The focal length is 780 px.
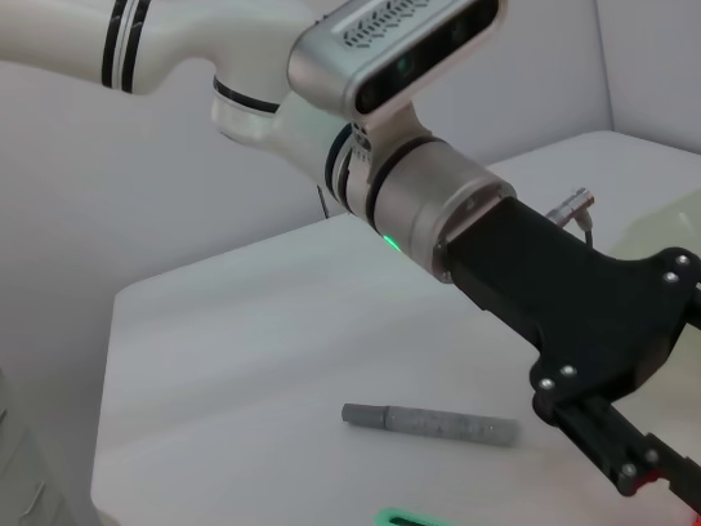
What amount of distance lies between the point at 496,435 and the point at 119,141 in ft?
1.872

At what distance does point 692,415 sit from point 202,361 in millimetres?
376

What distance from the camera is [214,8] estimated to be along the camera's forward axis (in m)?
0.433

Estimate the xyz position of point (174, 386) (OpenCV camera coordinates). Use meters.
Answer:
(-0.140, 0.098, 0.620)

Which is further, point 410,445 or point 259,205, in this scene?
point 259,205

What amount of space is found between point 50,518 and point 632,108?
124.9cm

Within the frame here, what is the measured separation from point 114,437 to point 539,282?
371 mm

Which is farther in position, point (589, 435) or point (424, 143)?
point (424, 143)

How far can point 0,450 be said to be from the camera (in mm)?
1395

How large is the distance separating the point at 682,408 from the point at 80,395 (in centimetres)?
70.4

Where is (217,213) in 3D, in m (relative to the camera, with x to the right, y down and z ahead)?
(-0.155, -0.058, 0.904)

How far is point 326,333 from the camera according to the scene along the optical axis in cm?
63.7

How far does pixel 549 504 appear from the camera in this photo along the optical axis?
1.292ft

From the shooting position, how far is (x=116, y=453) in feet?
1.793

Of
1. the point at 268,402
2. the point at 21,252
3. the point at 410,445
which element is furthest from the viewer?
the point at 21,252

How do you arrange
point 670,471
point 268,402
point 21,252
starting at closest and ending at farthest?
point 670,471 → point 268,402 → point 21,252

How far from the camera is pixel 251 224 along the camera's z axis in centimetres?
91.9

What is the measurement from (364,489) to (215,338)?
281 mm

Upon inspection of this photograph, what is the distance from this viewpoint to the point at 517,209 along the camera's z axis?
35.2 cm

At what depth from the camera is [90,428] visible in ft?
3.088

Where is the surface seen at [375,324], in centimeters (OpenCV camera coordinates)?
(2.0, 4.9, 62.9)

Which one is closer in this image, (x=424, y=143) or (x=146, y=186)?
(x=424, y=143)

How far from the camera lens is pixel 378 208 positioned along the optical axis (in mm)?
380
